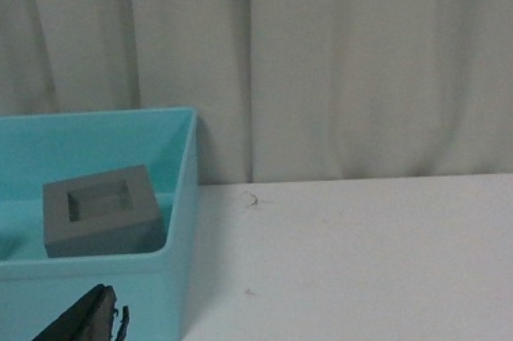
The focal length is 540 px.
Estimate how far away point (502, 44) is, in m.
0.528
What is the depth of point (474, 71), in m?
0.548
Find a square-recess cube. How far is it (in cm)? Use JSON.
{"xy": [100, 212], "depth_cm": 45.1}
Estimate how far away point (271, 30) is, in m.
0.509
